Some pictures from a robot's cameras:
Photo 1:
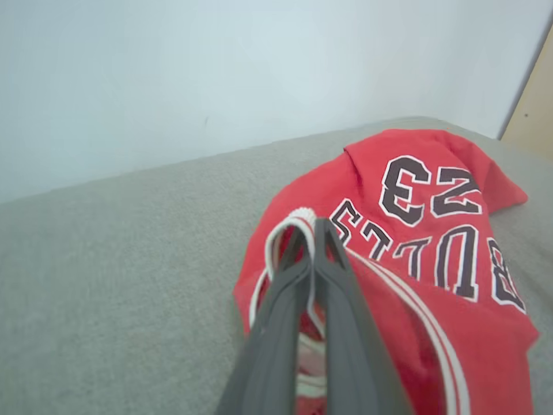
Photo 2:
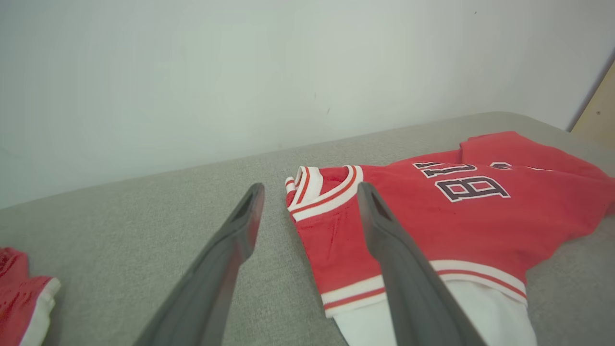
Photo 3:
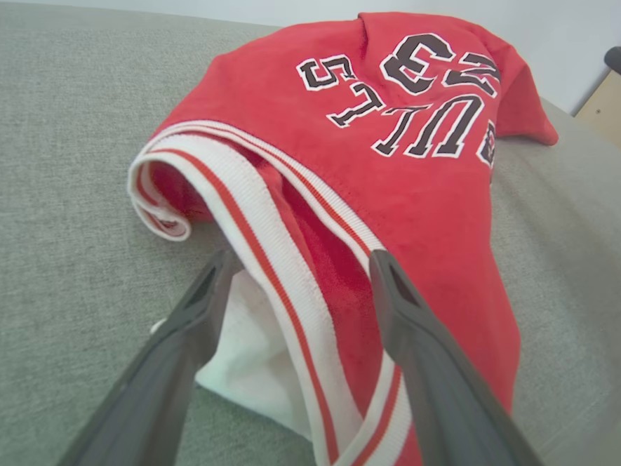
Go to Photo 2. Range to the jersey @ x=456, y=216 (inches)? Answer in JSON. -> {"value_in": 8.3}
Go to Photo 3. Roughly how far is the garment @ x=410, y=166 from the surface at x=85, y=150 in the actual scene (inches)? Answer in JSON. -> {"value_in": 6.3}
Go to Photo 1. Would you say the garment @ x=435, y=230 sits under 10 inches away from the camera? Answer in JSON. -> {"value": true}
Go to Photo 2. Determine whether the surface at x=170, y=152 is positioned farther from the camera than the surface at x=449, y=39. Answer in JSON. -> {"value": false}
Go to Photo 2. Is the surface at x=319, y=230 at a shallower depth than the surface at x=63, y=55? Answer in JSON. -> {"value": true}
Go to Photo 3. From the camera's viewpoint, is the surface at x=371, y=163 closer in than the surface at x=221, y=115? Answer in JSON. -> {"value": false}
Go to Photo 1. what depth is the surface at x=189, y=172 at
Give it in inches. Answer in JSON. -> {"value_in": 13.7}
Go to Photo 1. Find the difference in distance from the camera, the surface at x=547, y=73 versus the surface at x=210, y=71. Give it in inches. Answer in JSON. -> {"value_in": 14.6}
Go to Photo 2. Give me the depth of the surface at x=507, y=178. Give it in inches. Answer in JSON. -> {"value_in": 9.3}
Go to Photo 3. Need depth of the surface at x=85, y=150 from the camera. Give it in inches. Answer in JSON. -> {"value_in": 6.3}
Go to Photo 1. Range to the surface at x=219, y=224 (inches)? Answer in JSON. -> {"value_in": 10.1}
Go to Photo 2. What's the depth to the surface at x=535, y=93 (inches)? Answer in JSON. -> {"value_in": 30.2}
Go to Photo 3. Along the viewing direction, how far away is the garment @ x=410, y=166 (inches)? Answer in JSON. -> {"value_in": 6.9}
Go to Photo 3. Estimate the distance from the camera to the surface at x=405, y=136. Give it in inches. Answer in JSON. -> {"value_in": 7.7}
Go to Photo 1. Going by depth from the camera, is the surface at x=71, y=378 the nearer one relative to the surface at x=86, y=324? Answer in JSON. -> {"value": true}
